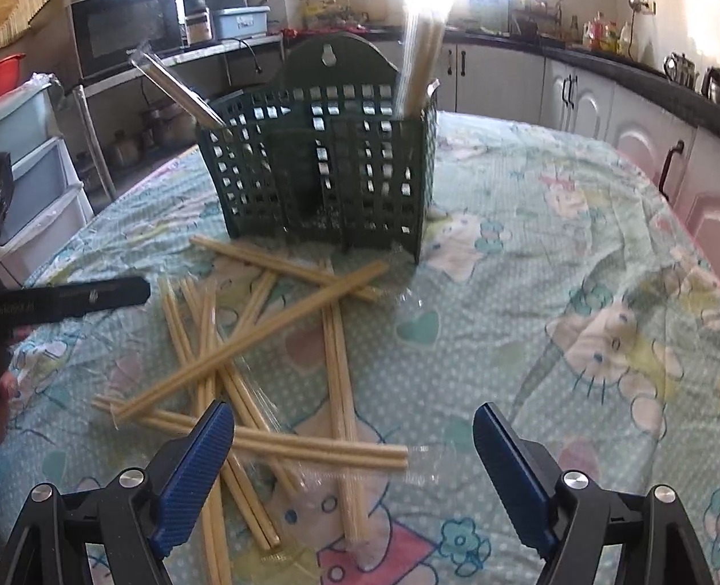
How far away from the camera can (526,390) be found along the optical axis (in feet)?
0.56

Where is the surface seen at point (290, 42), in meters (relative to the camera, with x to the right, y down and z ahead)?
(-0.335, -1.252, 1.397)

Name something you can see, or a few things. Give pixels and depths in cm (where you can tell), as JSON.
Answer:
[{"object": "microwave", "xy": [128, 26]}, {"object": "cartoon-print tablecloth", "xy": [586, 283], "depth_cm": 22.5}, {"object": "dark green slotted utensil basket", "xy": [323, 169], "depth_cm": 23.2}]

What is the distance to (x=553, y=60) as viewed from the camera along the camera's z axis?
1053mm

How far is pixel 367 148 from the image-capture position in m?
0.21

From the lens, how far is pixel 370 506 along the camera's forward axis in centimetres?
13.2

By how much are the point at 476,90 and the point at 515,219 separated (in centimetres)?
144.7

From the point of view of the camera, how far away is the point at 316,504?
13.4 cm

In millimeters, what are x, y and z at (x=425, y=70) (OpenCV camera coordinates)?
(35, -117, 156)

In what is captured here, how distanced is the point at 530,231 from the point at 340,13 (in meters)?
2.02

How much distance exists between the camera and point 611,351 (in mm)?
180

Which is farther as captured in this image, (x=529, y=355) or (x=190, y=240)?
(x=190, y=240)

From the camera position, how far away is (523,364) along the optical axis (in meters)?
0.18

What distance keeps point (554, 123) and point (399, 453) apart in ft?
4.93

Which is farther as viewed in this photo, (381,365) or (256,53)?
(256,53)

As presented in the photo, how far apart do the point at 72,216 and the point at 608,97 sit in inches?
56.57

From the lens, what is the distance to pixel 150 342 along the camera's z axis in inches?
8.31

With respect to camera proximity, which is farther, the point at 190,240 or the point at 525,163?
the point at 525,163
